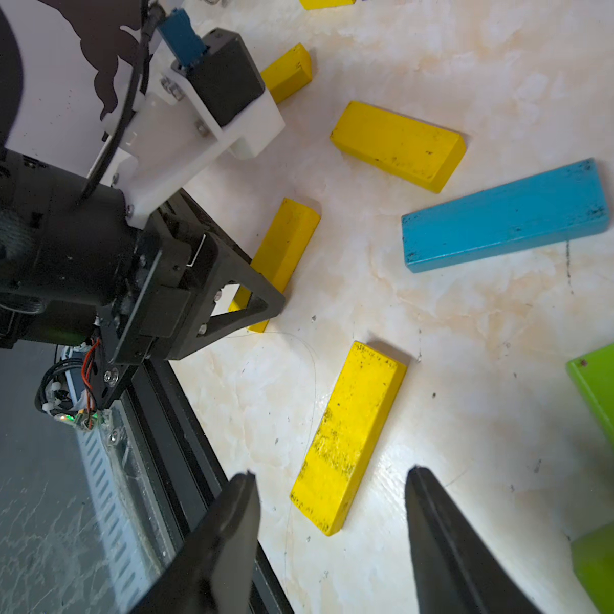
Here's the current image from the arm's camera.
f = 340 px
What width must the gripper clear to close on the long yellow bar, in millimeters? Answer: Roughly 32 mm
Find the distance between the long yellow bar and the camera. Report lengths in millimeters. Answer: Roughly 183 mm
